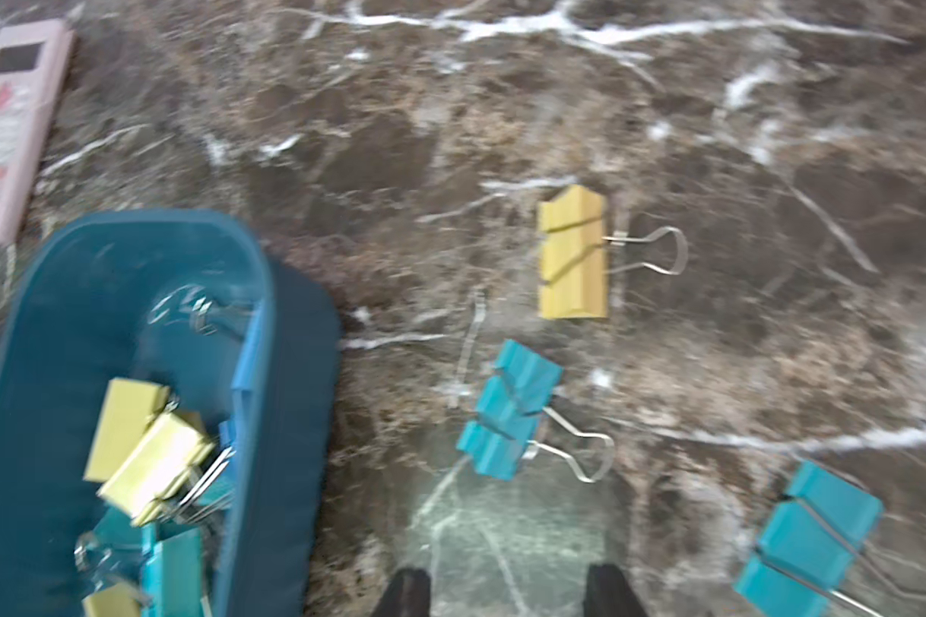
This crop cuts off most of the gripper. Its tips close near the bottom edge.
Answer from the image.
**Is the gripper going to be short of the yellow clip @ x=111, y=607 even after moving 50 millimeters in the direction it points? Write 1 for yes and 0 for no.**
1

**side-to-side offset of the yellow clip @ x=111, y=607 from fingertips**
Something like 196 millimeters to the left.

**Based on the wrist camera, what up or down move of the end effector aligns it with the yellow clip @ x=111, y=607?**
Moving 153 millimeters down aligns it.

